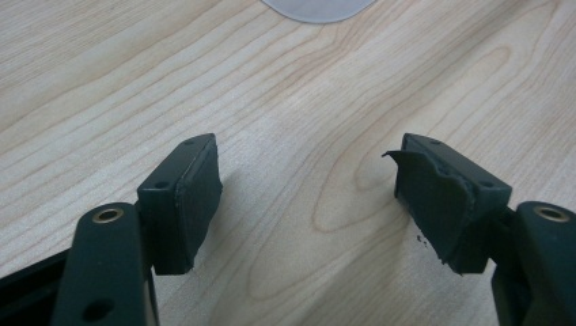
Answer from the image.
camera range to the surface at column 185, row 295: 9.5 centimeters
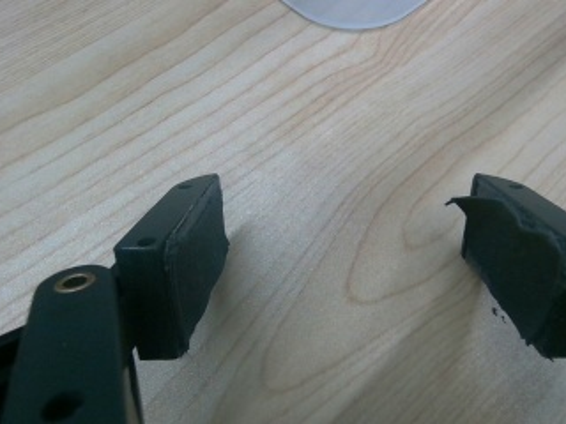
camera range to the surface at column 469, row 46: 13.6 centimeters
